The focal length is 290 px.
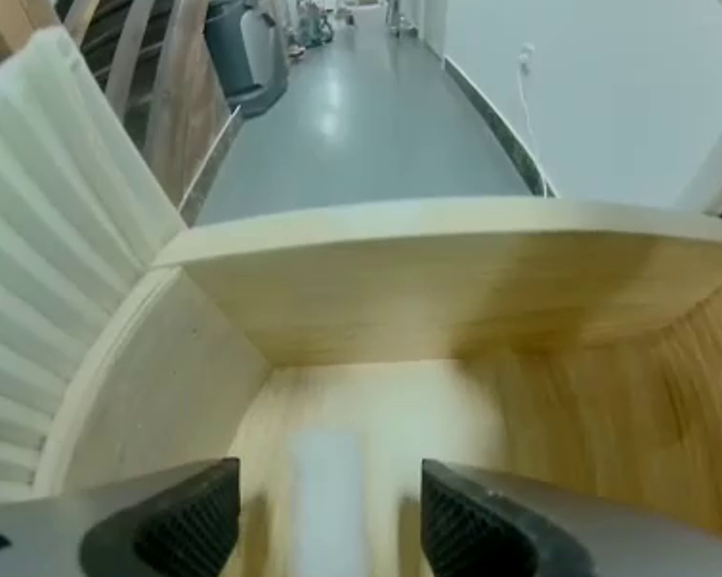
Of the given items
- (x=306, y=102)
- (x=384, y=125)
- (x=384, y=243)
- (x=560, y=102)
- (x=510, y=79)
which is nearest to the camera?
(x=384, y=243)

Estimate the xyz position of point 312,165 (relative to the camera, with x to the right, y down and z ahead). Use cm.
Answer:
(-20.7, -54.9, 123.6)

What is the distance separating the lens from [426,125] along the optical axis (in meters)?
1.438

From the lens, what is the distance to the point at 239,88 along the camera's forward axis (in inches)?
53.21

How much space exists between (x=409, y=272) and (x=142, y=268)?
9.9 centimetres

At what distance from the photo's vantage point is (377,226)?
9.0cm

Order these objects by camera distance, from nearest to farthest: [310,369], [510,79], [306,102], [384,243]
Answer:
[384,243], [310,369], [510,79], [306,102]

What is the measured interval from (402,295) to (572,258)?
0.213 ft

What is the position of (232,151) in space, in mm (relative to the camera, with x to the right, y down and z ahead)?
(-633, -707, 1328)

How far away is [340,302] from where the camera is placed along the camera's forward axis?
11.5cm

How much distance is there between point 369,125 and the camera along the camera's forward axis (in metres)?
1.440

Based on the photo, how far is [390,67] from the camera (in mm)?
2002

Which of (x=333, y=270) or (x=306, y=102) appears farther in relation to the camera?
(x=306, y=102)

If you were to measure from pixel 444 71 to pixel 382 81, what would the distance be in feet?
1.767

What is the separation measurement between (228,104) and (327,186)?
0.833 m

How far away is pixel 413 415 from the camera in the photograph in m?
0.141

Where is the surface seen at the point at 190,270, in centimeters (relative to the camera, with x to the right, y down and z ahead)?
(-6.2, -0.8, 9.5)

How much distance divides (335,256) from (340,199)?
1.059 metres

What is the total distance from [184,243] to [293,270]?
4.4 cm

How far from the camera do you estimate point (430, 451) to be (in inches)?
5.07

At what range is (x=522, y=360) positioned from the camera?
0.507 feet

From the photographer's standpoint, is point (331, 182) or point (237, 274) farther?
point (331, 182)

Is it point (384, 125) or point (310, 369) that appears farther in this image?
point (384, 125)
